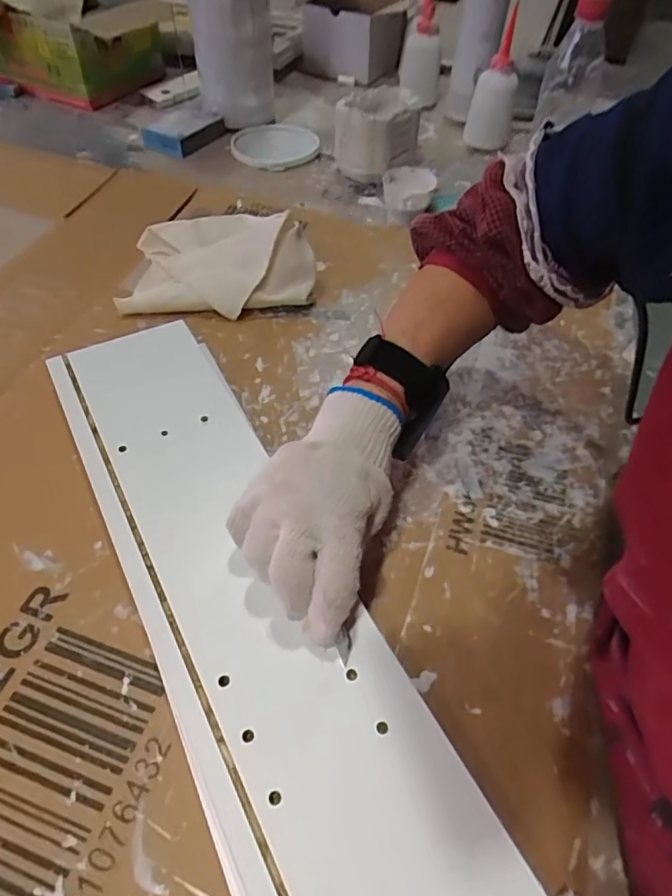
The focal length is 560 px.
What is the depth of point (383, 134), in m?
0.71
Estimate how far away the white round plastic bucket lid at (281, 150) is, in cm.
79.4
